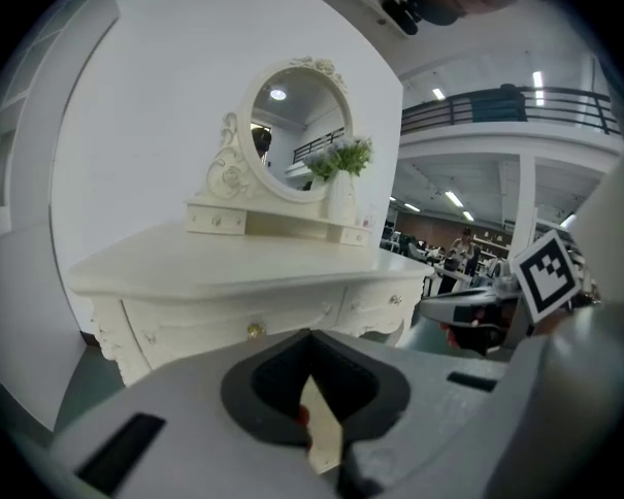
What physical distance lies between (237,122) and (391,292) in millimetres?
746

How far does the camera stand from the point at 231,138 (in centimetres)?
43.1

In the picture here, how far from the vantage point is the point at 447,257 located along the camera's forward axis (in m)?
2.329

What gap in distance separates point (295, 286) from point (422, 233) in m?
6.937

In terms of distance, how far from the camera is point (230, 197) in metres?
0.490

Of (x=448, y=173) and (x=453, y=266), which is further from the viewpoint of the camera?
(x=448, y=173)

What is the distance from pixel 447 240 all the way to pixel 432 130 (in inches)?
175.82

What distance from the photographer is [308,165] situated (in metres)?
0.626

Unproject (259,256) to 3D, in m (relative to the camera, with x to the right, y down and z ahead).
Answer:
(-0.106, 0.013, 0.306)

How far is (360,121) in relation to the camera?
0.638 meters

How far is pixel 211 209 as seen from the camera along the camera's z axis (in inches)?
14.88

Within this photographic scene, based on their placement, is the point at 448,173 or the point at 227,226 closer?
the point at 227,226

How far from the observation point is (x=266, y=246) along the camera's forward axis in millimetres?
383

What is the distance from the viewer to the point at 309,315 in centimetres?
29.7

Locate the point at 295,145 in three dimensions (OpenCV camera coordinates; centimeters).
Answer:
(-6.7, -42.5, 57.1)

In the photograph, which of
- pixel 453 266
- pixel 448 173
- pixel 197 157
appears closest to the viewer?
pixel 197 157

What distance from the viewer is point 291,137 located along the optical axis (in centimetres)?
55.2

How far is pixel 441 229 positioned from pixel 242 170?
6855mm

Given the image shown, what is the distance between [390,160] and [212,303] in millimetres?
1104

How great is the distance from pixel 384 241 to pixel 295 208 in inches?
243.62

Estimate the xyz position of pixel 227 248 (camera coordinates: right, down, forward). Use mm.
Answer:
(-180, -2, 309)

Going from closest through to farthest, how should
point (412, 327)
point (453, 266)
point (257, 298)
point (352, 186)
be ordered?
point (257, 298)
point (352, 186)
point (412, 327)
point (453, 266)

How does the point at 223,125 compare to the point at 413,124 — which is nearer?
the point at 223,125
